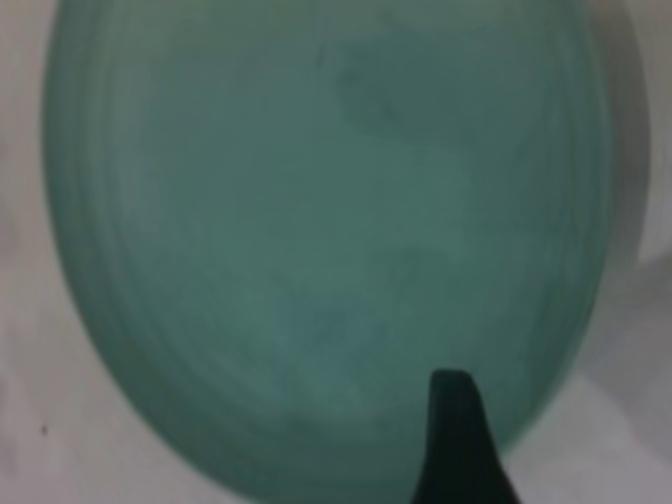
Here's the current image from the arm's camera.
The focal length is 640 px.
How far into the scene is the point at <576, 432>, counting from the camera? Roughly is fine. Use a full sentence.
The point at <576, 432> sits 17 cm from the camera.
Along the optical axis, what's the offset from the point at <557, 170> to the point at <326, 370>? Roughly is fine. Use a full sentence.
Relative to the point at <557, 170>, the point at <326, 370> is further back by 5 cm.
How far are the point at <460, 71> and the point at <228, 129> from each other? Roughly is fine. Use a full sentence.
The estimated distance from the point at <228, 129> to the point at <460, 71> is 8 cm.
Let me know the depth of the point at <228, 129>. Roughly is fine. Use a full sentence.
Relative to the camera, the point at <228, 129> sits at a depth of 22 cm.
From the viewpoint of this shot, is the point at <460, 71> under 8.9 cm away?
no
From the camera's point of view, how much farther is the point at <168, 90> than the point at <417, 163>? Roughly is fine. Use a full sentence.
The point at <168, 90> is farther from the camera than the point at <417, 163> by 5 cm.
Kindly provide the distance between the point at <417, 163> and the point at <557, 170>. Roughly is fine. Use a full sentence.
The real-world distance between the point at <417, 163> and the point at <557, 170> is approximately 4 cm.
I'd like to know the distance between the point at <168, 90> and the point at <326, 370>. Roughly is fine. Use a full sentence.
The straight-line distance between the point at <168, 90> and the point at <326, 370> is 11 cm.
